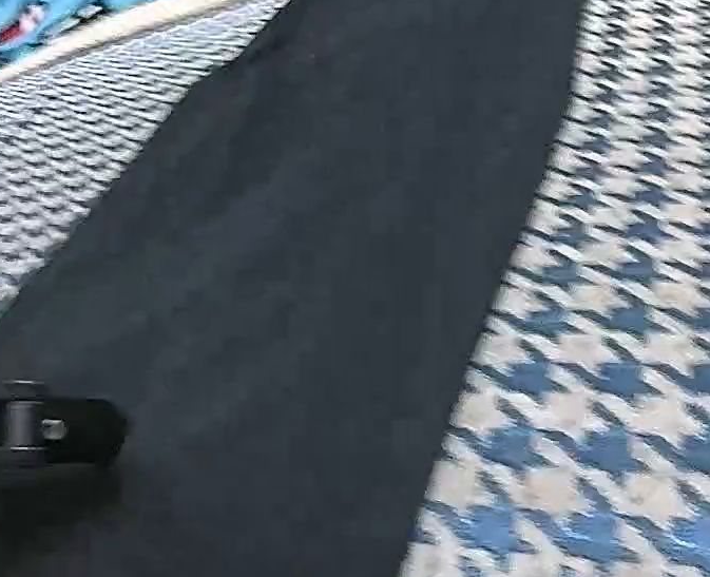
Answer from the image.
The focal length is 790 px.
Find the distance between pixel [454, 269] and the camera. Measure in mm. 245
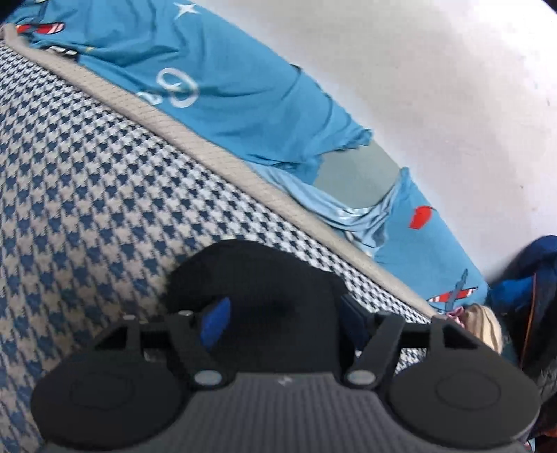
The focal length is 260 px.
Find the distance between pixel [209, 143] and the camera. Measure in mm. 329
